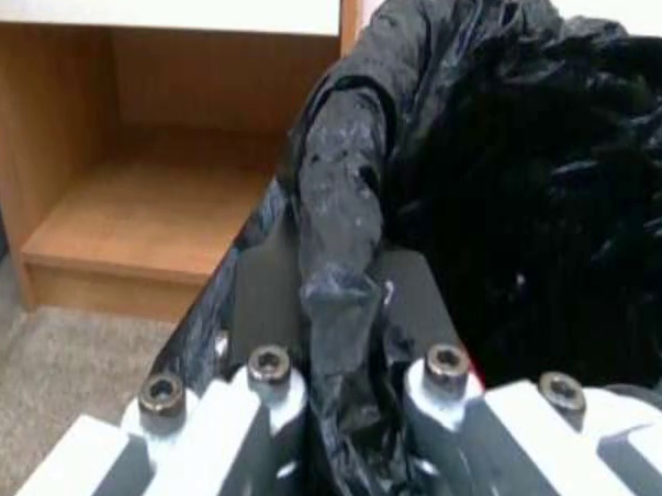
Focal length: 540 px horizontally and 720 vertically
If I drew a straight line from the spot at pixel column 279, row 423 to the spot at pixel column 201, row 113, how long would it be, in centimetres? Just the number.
78.4
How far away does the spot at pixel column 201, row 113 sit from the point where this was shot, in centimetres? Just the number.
82.7
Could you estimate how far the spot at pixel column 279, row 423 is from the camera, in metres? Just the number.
0.090
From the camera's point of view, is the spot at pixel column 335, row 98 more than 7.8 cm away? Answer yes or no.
Yes.
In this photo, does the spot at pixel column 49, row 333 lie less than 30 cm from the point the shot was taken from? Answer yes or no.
No.
